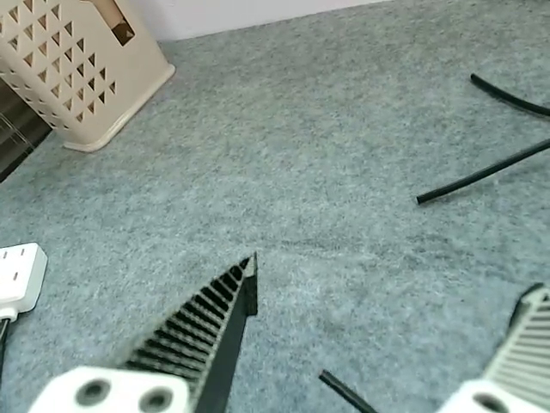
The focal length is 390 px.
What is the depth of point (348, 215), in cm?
22.5
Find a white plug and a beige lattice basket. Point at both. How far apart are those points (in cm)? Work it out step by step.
White plug: pixel (21, 261), depth ≈ 26.9 cm
Beige lattice basket: pixel (82, 60), depth ≈ 35.2 cm
Gap in the image plane ≈ 17.0 cm
Depth gap = 35.2 − 26.9 = 8.3 cm
Total distance = √(gap in the image plane² + depth gap²) = √(17.0² + 8.3²) = 18.9 cm
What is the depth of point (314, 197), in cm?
24.3
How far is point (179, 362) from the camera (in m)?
0.084
